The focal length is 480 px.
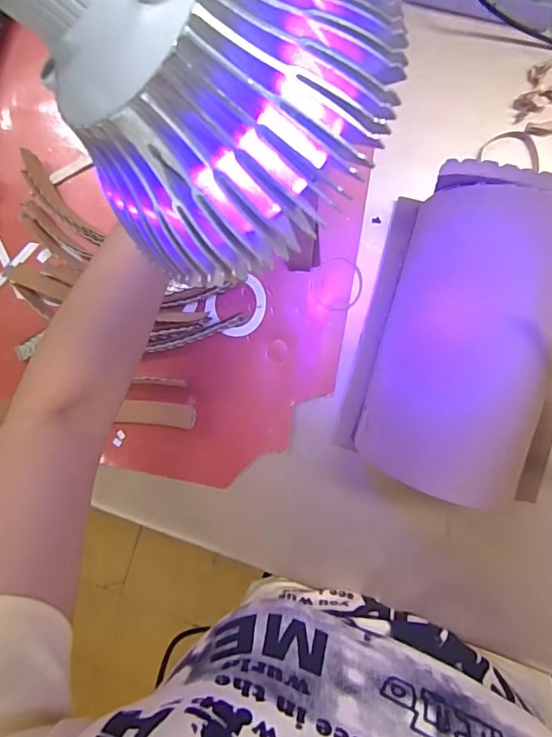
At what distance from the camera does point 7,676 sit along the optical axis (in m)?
0.202

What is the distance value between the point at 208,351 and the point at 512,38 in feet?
1.170

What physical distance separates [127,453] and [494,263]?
338mm

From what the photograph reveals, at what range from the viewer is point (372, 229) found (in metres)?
0.392

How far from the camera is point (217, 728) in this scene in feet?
0.683

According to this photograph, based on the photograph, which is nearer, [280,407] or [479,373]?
[479,373]

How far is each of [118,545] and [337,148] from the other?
1307mm

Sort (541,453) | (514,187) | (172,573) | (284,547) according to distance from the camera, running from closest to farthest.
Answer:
(514,187) → (541,453) → (284,547) → (172,573)

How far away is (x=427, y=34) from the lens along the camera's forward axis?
37.5 centimetres

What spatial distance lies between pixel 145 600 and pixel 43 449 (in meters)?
1.112

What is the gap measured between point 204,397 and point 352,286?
0.524ft

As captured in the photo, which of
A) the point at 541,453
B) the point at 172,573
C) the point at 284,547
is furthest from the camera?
the point at 172,573

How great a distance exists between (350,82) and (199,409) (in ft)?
1.166

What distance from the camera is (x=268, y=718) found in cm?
22.0

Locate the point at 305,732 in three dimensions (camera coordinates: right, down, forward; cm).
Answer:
(1.3, 15.6, 22.0)

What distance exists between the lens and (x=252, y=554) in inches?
16.96

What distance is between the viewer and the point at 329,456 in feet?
1.333

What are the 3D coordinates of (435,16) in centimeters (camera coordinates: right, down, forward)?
(13.2, -29.1, 37.2)

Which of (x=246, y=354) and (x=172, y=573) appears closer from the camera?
(x=246, y=354)

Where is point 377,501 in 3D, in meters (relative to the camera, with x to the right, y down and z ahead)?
(0.084, 0.108, 0.403)

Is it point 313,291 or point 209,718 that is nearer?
point 209,718

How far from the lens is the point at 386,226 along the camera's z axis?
0.388 metres

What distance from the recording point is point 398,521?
1.313 feet
